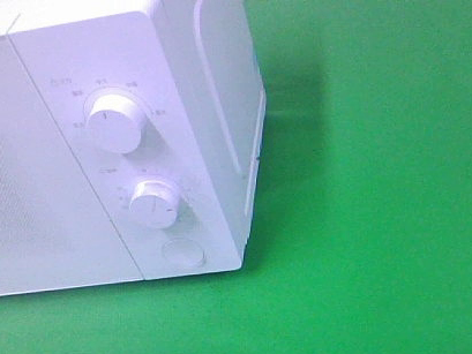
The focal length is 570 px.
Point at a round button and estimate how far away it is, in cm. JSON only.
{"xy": [115, 121], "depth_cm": 37.8}
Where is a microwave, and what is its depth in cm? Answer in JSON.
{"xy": [92, 127], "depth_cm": 38.0}
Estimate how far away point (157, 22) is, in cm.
35.1
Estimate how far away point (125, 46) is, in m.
0.36
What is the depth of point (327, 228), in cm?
54.5
